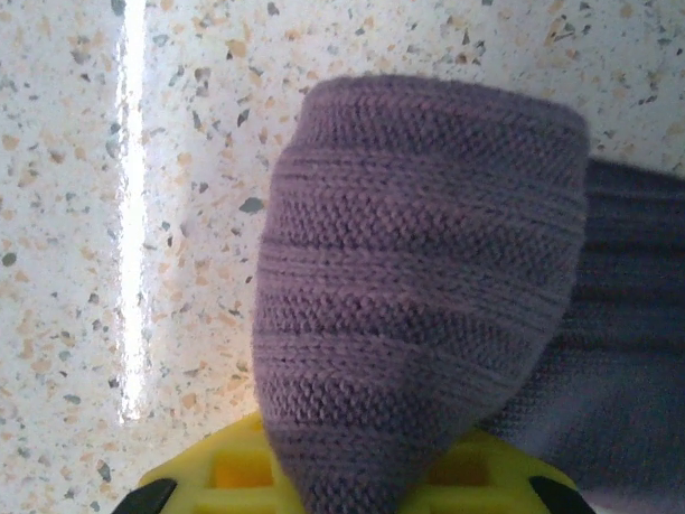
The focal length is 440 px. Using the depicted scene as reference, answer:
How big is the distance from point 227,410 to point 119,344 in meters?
0.029

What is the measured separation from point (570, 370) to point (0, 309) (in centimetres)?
12.4

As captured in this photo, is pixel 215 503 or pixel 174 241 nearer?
pixel 215 503

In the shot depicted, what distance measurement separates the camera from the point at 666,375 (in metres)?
0.088

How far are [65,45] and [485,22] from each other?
3.46 inches

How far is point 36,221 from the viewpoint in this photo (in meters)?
0.094

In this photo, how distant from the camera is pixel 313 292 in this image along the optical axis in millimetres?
55

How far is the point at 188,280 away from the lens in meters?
0.098

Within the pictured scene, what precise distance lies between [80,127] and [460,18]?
8.4 cm

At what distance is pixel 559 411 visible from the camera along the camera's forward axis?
8.7 centimetres

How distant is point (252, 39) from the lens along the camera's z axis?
9.2 centimetres

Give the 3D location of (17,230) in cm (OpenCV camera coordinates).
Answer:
(-7.0, -0.6, 9.4)

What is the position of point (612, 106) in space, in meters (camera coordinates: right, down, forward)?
(0.062, -0.034, 0.099)

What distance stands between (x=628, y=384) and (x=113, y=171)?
0.116 meters

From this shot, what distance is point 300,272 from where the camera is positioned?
0.184 feet

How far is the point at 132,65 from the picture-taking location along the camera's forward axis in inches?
3.59

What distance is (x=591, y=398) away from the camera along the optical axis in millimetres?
87

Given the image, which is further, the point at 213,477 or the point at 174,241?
the point at 174,241

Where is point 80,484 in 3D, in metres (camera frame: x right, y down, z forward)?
(-0.063, 0.055, 0.104)
